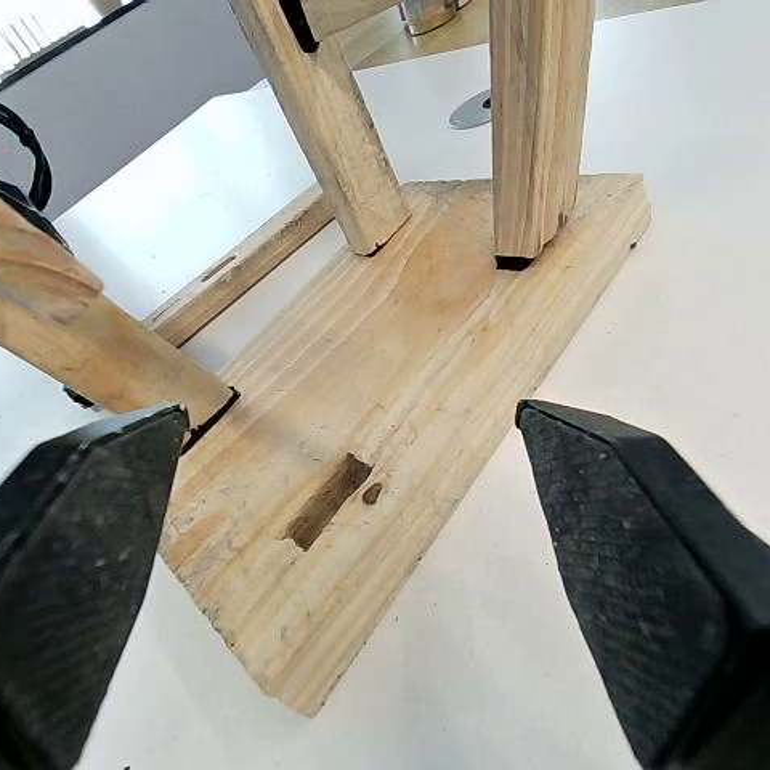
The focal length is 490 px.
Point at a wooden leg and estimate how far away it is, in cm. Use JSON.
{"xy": [539, 36], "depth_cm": 15.2}
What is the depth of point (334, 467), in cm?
17.4
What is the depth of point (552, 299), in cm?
18.4
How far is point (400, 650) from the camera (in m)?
0.142
